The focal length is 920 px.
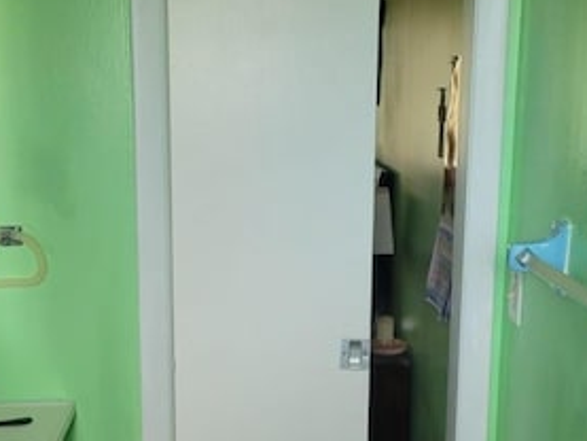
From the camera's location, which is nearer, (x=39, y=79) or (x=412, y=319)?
(x=39, y=79)

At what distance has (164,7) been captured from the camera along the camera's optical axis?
194cm

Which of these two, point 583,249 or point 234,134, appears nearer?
point 583,249

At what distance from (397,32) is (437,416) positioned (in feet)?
4.35

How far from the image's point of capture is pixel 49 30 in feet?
6.28

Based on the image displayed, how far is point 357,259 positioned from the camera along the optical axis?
6.59 feet

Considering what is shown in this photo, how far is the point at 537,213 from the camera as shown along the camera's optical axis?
1801mm

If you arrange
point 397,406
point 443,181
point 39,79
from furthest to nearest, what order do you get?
point 397,406 → point 443,181 → point 39,79

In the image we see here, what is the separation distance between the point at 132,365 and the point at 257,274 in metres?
0.35

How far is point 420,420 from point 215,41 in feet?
5.21

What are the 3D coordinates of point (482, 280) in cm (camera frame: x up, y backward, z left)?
(-13, -200, -40)

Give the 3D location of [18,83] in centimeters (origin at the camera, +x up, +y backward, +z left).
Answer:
(29, -192, 58)

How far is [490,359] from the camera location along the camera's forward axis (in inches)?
79.5

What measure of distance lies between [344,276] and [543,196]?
46cm

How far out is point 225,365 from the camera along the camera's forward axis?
6.69 ft

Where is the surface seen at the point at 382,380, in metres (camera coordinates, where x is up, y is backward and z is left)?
(-0.53, -3.05, -0.29)

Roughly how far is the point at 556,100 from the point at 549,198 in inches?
6.8

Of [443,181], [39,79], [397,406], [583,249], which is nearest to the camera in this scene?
[583,249]

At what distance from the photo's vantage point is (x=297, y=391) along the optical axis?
6.74ft

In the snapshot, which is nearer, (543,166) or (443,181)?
(543,166)

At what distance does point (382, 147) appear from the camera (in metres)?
3.65

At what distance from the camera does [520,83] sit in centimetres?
193

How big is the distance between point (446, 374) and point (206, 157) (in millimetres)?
1027
